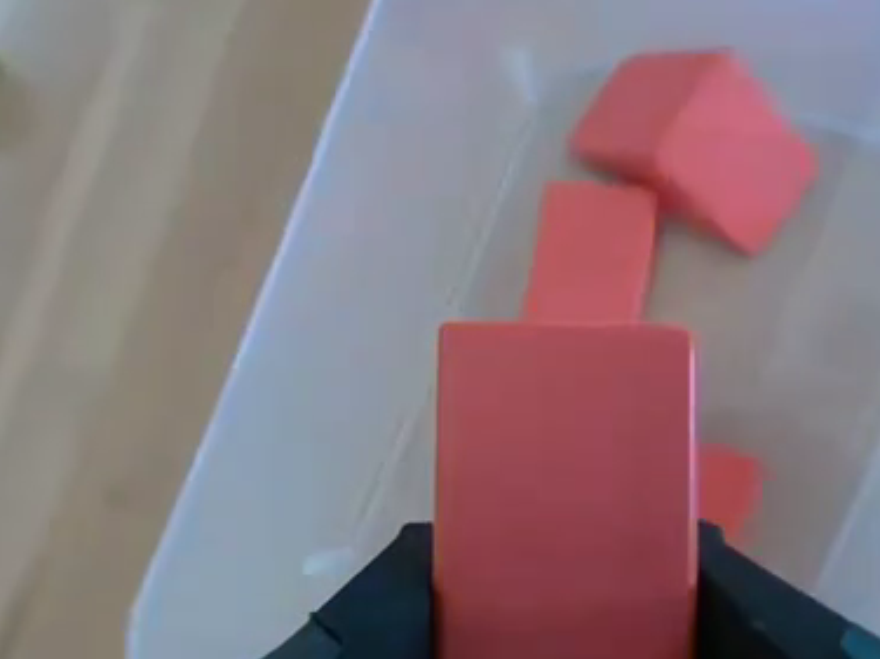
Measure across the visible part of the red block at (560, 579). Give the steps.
Physical span ≈ 2.8 cm
Endpoints: (434, 579), (692, 581)
Span in the image = √((692 − 434)² + (581 − 579)²) = 258 px
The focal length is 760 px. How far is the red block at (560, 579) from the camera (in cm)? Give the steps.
Depth = focal length × physical span ÷ span in the image = 760 × 2.8 ÷ 258 = 8.2 cm
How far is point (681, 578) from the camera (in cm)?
8.2
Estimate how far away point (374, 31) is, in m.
0.234
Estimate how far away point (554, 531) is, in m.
0.082
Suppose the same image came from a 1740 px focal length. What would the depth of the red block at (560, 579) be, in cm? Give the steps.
Depth = focal length × physical span ÷ span in the image = 1740 × 2.8 ÷ 258 = 18.9 cm
